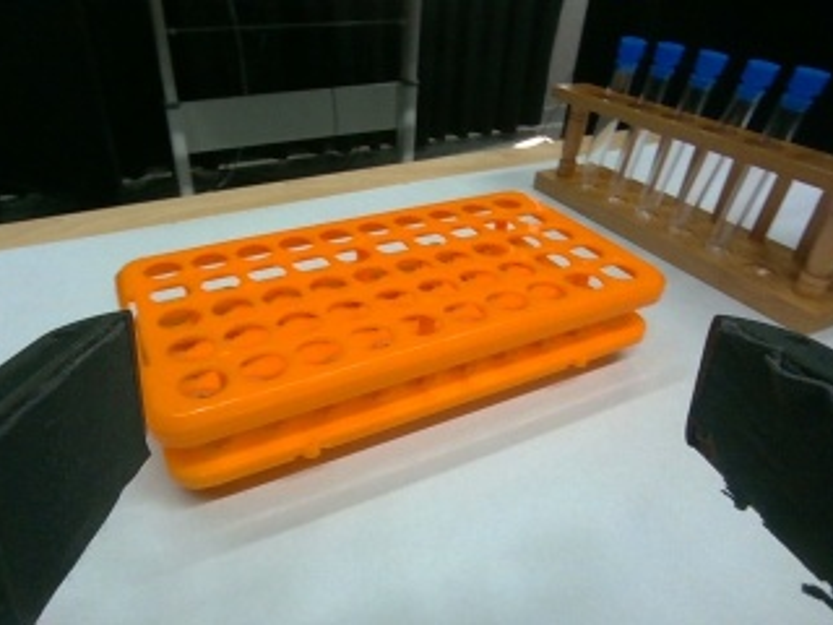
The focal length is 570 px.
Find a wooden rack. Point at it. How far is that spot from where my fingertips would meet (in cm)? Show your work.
Where the fingertips would meet: pixel (410, 351), depth ≈ 11.4 cm
Wooden rack: pixel (792, 282), depth ≈ 33.7 cm
Ahead = object depth − fingertip depth = 33.7 − 11.4 = 22.3 cm
Right of the fingertips ≈ 24.9 cm
Down from the fingertips ≈ -2.6 cm
Total distance = √(ahead² + right² + down²) = √(22.3² + 24.9² + (-2.6)²) = 33.5 cm
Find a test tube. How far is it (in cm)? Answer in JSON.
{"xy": [631, 45], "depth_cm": 38.7}
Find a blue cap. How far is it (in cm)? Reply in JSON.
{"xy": [808, 82], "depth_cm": 30.8}
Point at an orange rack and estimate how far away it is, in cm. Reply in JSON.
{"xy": [326, 332], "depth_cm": 23.1}
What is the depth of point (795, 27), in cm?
102.0
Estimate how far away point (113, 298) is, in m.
0.34
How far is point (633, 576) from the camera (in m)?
0.20
